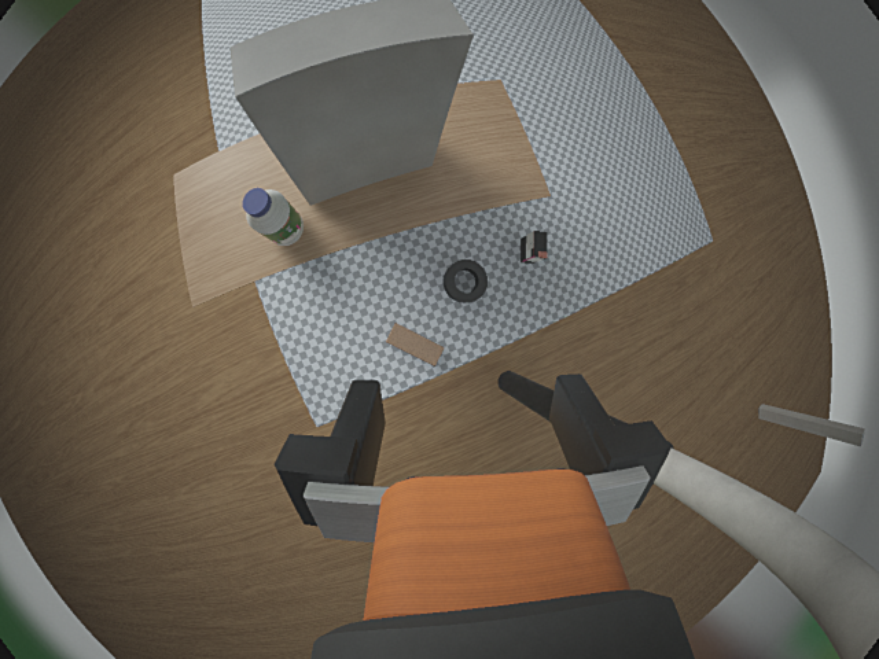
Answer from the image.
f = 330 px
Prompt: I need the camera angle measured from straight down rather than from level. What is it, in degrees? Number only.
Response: 9

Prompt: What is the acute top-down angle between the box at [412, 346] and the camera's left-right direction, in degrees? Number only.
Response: 27

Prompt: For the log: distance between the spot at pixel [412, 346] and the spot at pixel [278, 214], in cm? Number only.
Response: 23.1

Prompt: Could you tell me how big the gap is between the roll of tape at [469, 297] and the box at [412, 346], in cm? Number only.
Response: 6.2

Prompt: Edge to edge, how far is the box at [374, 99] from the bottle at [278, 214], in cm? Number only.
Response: 1.9

